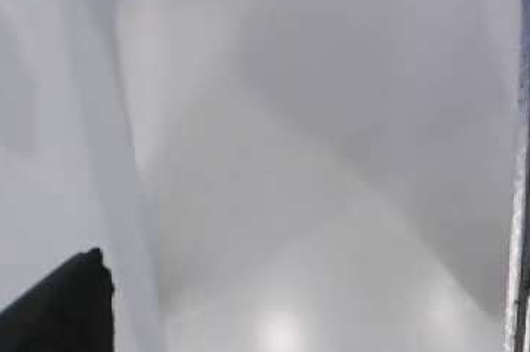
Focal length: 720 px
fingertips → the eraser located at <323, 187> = 1.9 centimeters
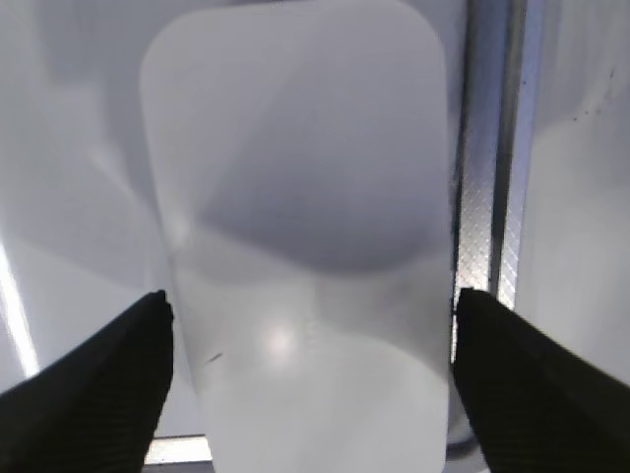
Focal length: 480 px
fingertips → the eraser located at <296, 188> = 3.7 centimeters
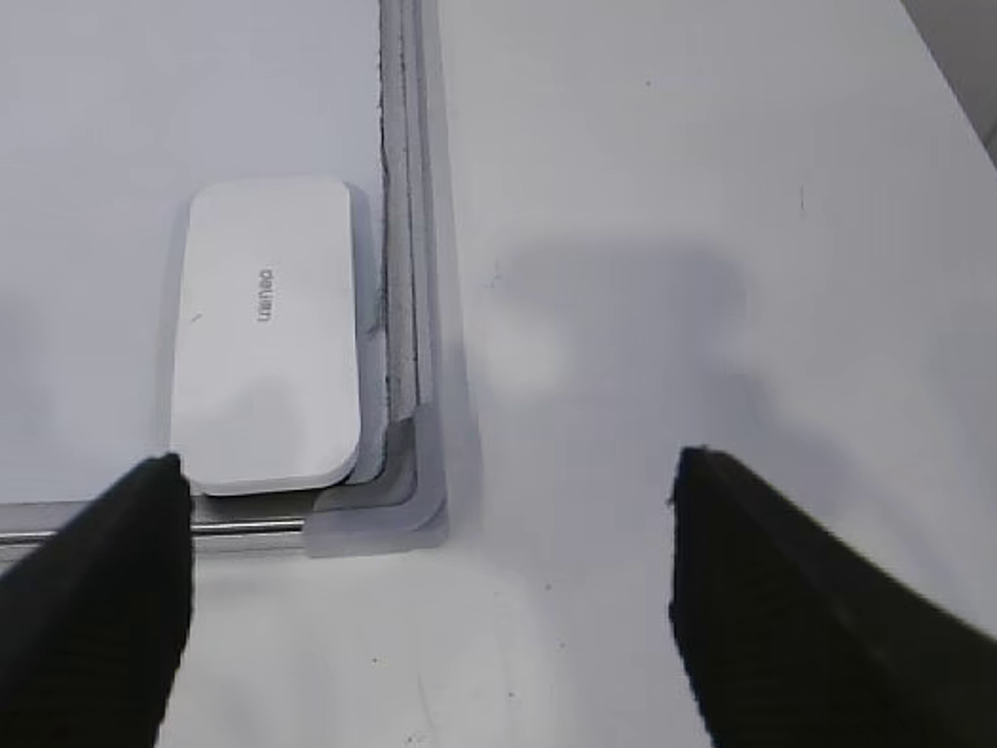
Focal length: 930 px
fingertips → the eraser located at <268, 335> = 21.5 centimeters
